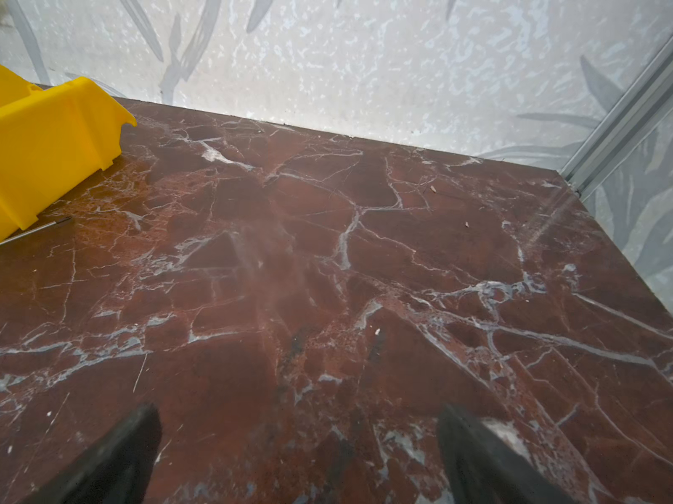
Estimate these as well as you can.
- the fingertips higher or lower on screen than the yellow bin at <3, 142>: lower
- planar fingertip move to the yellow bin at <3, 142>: 206 mm left; 62 mm up
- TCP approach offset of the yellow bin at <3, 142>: 156 mm
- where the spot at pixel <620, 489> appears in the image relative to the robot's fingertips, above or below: below
